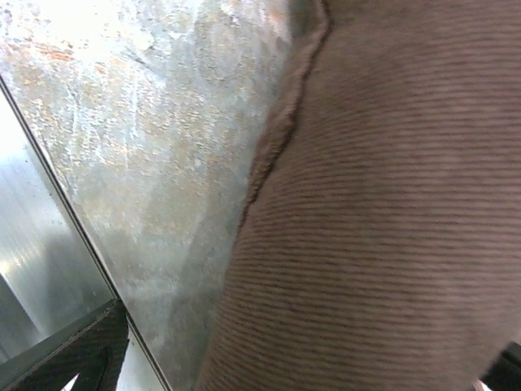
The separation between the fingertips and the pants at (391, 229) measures 0.051m.
